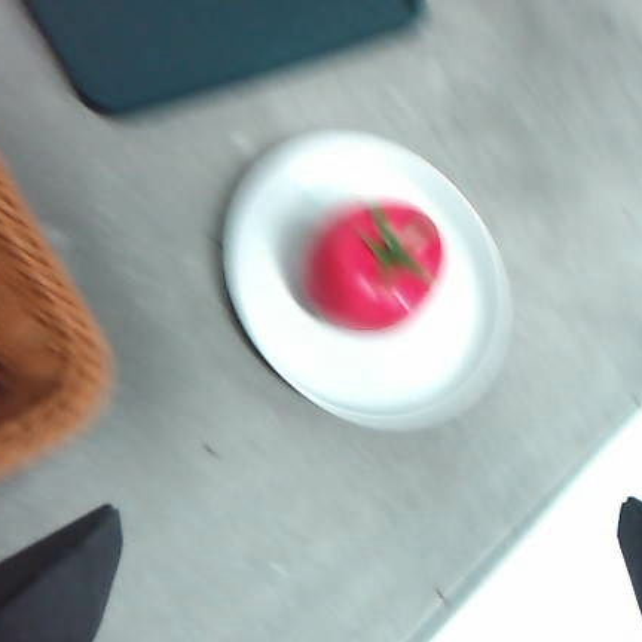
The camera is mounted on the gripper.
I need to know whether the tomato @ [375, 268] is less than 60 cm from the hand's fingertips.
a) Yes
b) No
a
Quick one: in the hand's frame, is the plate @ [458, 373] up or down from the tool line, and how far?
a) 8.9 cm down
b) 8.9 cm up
a
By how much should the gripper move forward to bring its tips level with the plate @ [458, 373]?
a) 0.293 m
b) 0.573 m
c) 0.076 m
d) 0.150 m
a
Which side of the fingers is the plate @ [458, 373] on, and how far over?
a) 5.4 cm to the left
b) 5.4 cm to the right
b
